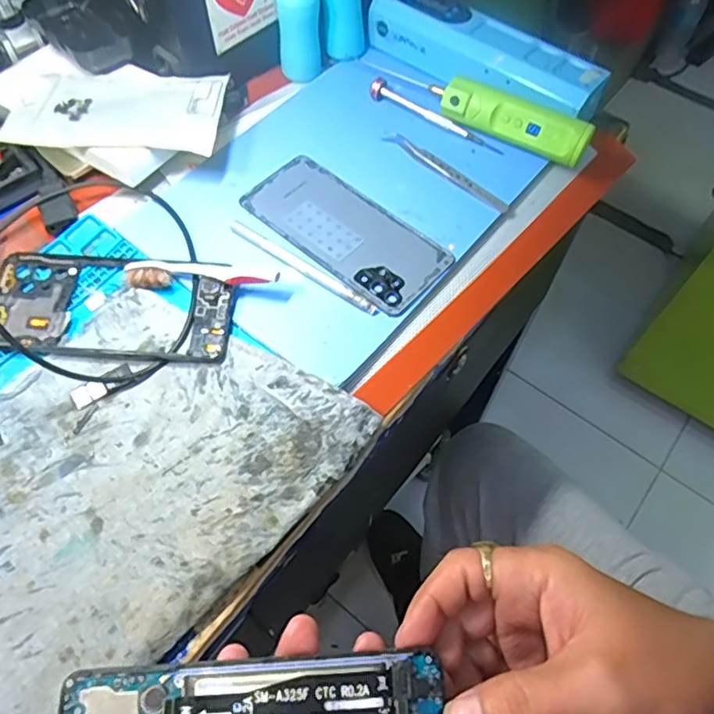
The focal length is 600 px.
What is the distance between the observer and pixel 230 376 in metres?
0.38

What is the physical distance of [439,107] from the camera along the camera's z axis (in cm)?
49.2

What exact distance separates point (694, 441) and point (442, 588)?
1178 mm

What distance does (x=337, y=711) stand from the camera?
23.9cm

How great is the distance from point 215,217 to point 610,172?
0.33m

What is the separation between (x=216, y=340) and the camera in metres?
0.39

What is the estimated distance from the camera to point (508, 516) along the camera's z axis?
58.0 centimetres

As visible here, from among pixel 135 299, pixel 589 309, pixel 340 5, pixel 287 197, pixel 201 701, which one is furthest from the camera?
pixel 589 309

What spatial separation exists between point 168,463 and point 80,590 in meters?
0.08

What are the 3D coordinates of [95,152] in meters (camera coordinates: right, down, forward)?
(-0.191, -0.149, 0.436)

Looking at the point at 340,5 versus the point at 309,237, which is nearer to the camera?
the point at 309,237

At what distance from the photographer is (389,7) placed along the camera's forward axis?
52.2cm

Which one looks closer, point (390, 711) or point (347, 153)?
point (390, 711)

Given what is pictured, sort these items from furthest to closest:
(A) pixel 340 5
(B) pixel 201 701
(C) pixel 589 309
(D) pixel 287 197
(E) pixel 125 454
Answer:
(C) pixel 589 309 > (A) pixel 340 5 > (D) pixel 287 197 > (E) pixel 125 454 > (B) pixel 201 701

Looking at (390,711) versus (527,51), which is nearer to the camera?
(390,711)

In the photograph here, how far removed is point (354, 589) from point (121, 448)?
82.6cm

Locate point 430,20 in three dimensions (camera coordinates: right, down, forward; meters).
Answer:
(0.062, -0.286, 0.507)

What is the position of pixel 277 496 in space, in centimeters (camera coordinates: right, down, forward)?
(-4.5, 7.9, 34.0)

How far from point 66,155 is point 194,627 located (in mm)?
357

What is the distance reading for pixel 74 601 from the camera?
0.31 m

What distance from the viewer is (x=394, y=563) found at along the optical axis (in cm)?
101.2

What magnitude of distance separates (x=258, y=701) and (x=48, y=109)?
17.25 inches

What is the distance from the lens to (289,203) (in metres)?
0.45
